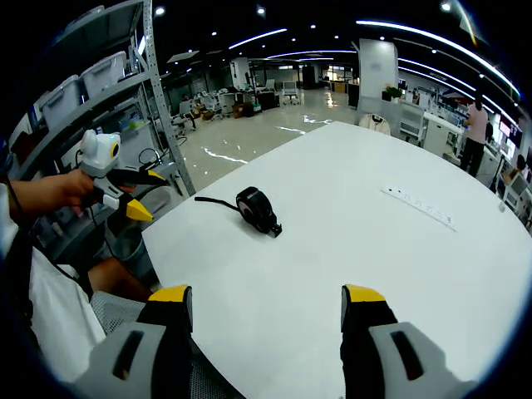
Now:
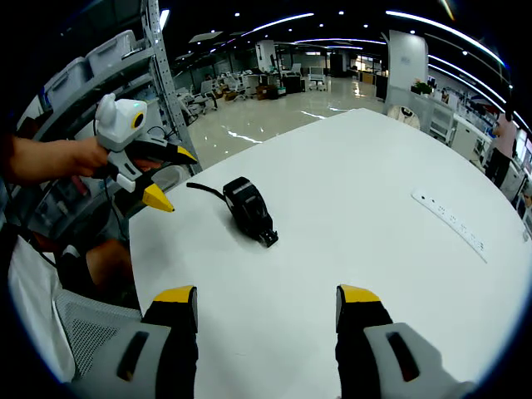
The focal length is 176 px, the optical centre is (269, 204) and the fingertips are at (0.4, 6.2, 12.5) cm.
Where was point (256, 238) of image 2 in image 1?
[265, 231]
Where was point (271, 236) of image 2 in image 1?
[277, 229]
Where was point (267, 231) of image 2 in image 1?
[273, 225]
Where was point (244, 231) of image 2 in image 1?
[256, 227]
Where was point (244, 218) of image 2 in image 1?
[258, 216]
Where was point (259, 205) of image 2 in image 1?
[267, 206]
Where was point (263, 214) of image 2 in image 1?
[270, 213]
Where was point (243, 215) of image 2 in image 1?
[256, 215]
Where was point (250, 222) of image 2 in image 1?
[262, 219]
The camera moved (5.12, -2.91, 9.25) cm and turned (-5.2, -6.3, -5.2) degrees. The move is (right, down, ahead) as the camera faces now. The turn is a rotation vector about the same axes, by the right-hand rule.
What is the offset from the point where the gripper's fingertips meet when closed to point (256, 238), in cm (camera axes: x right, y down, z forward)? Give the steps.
Match in image 1: (265, 231)
Lens distortion: small
Without the rotation = (265, 231) rotated by (5.2, 6.3, 5.2) degrees = (283, 215)
Shift in x = 283 - 256 = 27 px
Pixels from centre = 283 - 269 = 14 px
Depth = (focal length × move right - pixels from centre × move ahead) / shift = (176 × 5.12 - 14 × 9.25) / 27 = (901.12 - 129.5) / 27 = 771.62 / 27 = 28.6 cm
Right of the camera = (x - centre x) × depth / focal length = (256 - 269) × 28.6 / 176 = -2.1 cm
Down from the camera = (y - centre y) × depth / focal length = (238 - 204) × 28.6 / 176 = 5.5 cm
Offset = (right, down, depth) - fingertips = (-2.1, 5.5, 28.6) - (0.4, 6.2, 12.5) = (-2.5, -0.7, 16.1) cm
Is that point where the fingertips would close? no
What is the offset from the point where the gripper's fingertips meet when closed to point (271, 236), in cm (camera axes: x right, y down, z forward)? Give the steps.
Match in image 1: (277, 229)
Lens distortion: small
Without the rotation = (277, 229) rotated by (5.2, 6.3, 5.2) degrees = (295, 215)
Shift in x = 295 - 271 = 24 px
Pixels from centre = 295 - 269 = 26 px
Depth = (focal length × move right - pixels from centre × move ahead) / shift = (176 × 5.12 - 26 × 9.25) / 24 = (901.12 - 240.5) / 24 = 660.62 / 24 = 27.5 cm
Right of the camera = (x - centre x) × depth / focal length = (271 - 269) × 27.5 / 176 = 0.3 cm
Down from the camera = (y - centre y) × depth / focal length = (236 - 204) × 27.5 / 176 = 5.0 cm
Offset = (right, down, depth) - fingertips = (0.3, 5.0, 27.5) - (0.4, 6.2, 12.5) = (-0.1, -1.2, 15.0) cm
Is that point where the fingertips would close? no
